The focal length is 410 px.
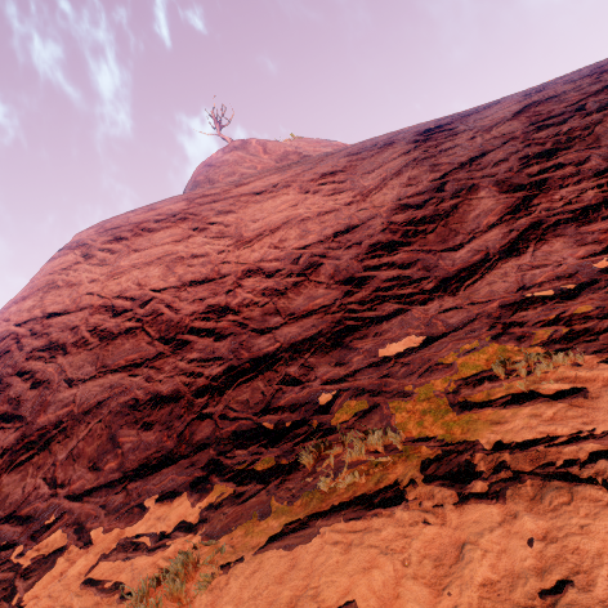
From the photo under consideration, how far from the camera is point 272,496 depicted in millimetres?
3098

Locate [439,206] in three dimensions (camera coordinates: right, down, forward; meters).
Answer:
(2.38, -1.72, 7.00)

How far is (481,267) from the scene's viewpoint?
5088 mm

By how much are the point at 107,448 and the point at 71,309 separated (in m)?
4.61

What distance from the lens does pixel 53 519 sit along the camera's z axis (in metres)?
4.37

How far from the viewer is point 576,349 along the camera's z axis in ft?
9.70

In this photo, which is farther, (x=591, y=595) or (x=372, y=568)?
(x=372, y=568)

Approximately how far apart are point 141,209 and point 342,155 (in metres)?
7.32

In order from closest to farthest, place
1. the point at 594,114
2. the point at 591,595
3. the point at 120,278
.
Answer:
the point at 591,595 < the point at 594,114 < the point at 120,278

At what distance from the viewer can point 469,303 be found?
177 inches

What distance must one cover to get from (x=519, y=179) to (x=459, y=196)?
97cm

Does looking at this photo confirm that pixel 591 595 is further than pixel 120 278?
No

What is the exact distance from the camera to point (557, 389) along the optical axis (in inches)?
103

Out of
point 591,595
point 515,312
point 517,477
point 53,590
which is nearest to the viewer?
point 591,595

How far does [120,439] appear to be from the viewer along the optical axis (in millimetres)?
5098

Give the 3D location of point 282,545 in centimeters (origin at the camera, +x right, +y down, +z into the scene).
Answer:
(-12, 138, 249)

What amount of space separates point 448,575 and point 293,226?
784 cm

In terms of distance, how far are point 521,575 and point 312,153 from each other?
2674cm

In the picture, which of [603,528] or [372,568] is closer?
[603,528]

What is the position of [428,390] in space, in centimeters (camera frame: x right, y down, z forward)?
(103, 70, 341)

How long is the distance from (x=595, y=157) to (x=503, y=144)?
6.99 feet

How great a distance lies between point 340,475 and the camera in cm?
286

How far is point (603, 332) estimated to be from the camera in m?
3.00
